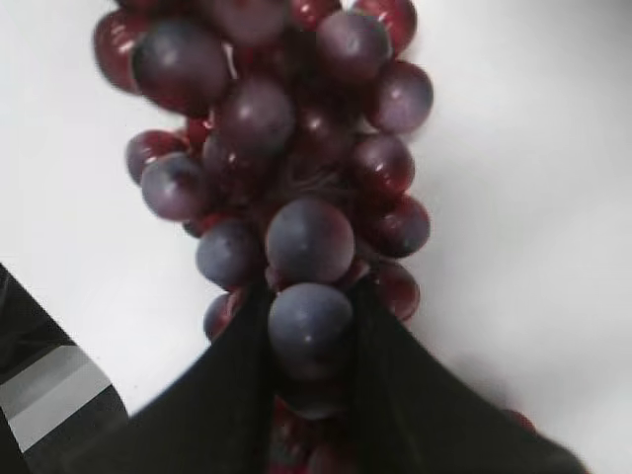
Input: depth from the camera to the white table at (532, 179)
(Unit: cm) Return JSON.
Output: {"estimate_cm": 15.4}
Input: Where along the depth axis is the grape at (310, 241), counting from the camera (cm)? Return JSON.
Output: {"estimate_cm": 10.3}
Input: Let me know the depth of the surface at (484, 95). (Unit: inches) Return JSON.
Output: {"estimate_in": 5.8}
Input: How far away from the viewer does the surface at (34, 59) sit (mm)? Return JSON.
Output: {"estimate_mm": 161}
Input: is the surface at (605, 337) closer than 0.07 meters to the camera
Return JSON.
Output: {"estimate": false}
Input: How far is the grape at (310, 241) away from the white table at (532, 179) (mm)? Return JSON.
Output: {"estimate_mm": 88}
